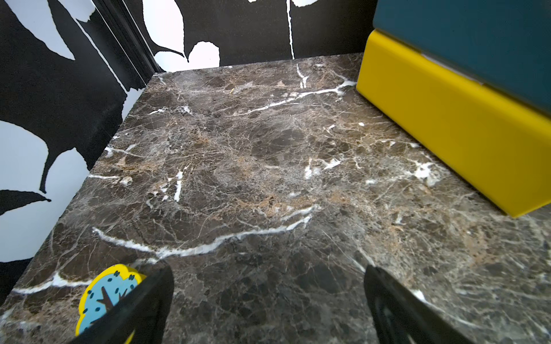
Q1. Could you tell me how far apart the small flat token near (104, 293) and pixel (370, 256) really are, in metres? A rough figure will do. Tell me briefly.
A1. approx 0.22 m

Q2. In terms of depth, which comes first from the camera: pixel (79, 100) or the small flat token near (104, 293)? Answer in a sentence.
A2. The small flat token near (104, 293) is closest.

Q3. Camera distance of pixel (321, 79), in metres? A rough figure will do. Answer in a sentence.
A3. I'd say 0.31 m.

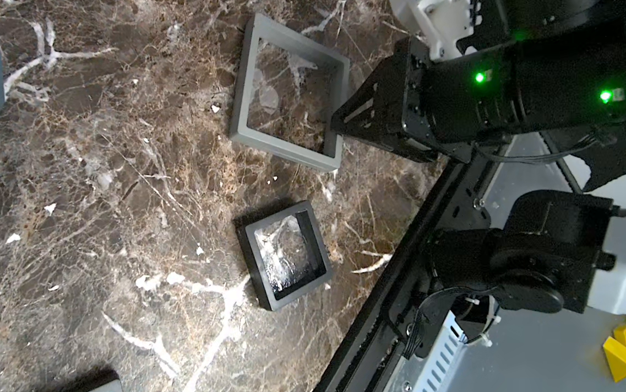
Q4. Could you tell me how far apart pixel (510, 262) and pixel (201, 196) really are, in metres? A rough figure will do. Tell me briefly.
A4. approx 0.27 m

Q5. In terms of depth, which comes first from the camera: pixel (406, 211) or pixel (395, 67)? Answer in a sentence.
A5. Pixel (395, 67) is closest.

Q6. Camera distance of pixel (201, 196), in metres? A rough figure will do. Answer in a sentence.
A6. I'd say 0.29 m.

